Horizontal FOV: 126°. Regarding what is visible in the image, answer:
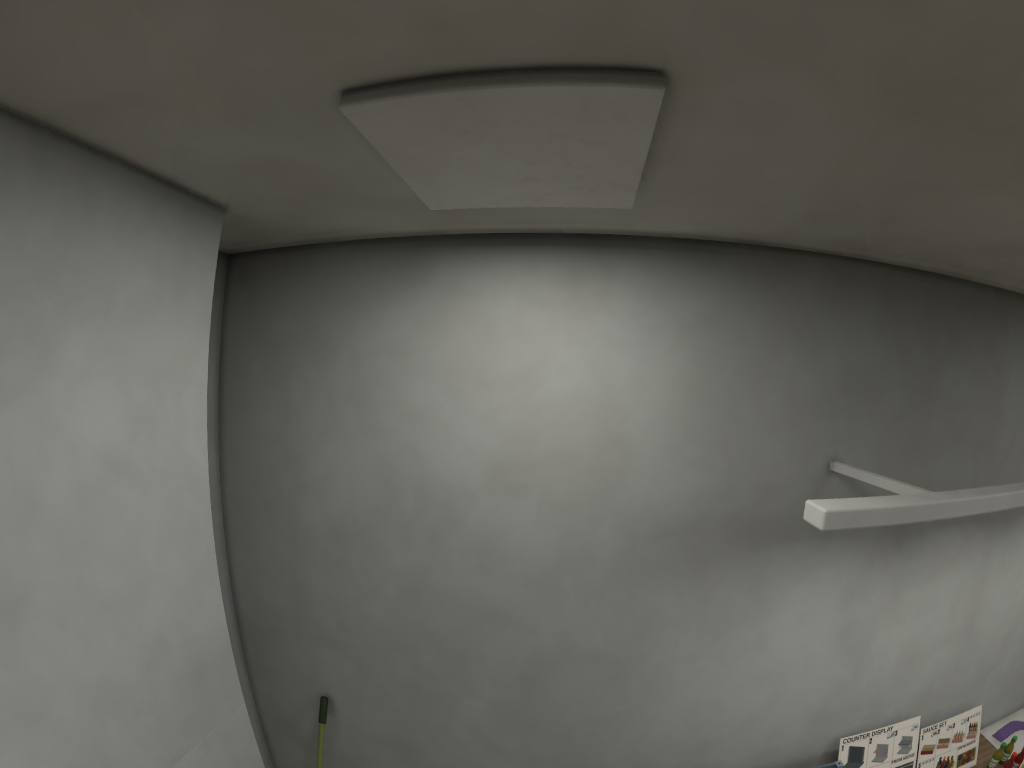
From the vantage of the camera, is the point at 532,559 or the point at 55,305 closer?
the point at 55,305

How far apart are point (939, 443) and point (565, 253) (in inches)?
54.57

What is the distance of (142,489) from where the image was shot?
2.501 ft

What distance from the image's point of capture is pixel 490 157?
0.741m

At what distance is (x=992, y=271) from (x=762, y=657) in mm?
1470

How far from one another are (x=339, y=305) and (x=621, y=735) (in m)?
1.672

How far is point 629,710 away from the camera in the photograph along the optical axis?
1208 millimetres

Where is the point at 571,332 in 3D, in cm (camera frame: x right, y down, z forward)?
(16.0, -13.9, 123.8)

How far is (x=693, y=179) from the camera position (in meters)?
0.819

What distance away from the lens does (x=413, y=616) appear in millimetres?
1305

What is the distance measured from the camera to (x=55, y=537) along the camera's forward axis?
0.520 metres

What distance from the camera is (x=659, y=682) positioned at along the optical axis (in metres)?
1.196

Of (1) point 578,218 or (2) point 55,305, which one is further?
(1) point 578,218

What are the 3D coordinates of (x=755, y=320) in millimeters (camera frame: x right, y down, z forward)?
(677, -177, 1164)

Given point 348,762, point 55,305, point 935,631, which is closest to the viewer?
point 55,305

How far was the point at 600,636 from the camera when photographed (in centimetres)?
122.4

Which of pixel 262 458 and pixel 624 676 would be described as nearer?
pixel 624 676

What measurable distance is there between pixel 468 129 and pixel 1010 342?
1.959 meters

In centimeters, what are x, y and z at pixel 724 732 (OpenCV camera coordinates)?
(72.7, 119.2, 115.8)

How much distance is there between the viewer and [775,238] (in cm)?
108.5

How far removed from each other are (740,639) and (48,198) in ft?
6.574

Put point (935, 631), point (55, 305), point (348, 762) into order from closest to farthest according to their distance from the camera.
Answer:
1. point (55, 305)
2. point (935, 631)
3. point (348, 762)

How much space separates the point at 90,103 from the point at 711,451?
156.7 cm
